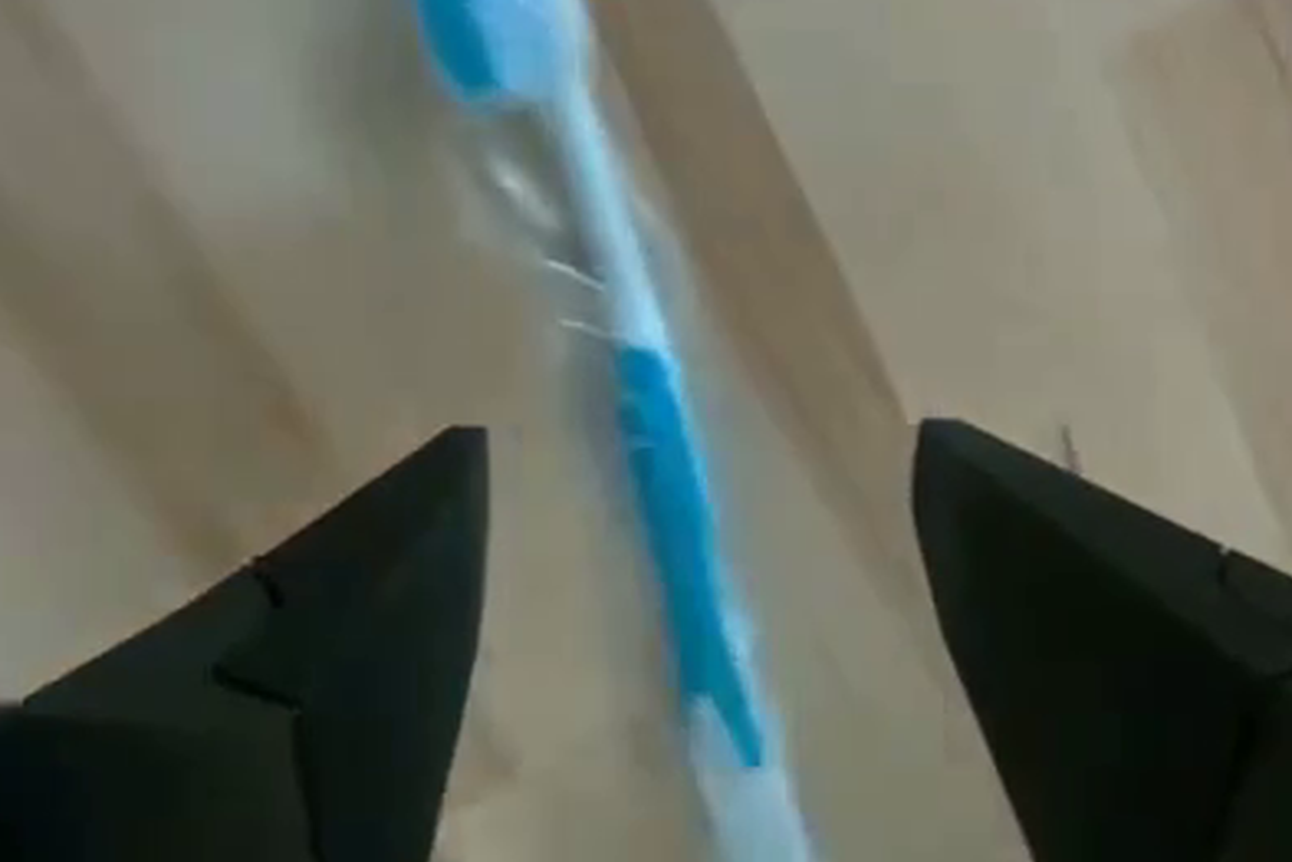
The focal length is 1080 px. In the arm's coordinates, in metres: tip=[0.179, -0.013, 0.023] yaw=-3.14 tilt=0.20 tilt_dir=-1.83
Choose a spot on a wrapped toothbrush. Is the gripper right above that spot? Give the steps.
Wrapped toothbrush: at (599, 373)
Spot straight below the gripper: (686, 388)
Gap right in the picture ≈ -0.012 m
Gap up in the picture ≈ 0.002 m
Picture right, in the arm's axes = (cos(yaw), sin(yaw)) = (cos(-3.14), sin(-3.14)) = (-1.000, -0.002)
Picture up, in the arm's axes = (-sin(yaw), cos(yaw)) = (0.002, -1.000)
Move = gap right · picture right + gap up · picture up = -0.012 · (-1.000, -0.002) + 0.002 · (0.002, -1.000) = (0.012, -0.002) m
Target = tip + move = (0.179, -0.013) + (0.012, -0.002) = (0.191, -0.015) m
Length of the move = √(0.012² + (-0.002)²) = 0.012 m
Lined up (within 0.02 m)? 0.012 < 0.02, so yes
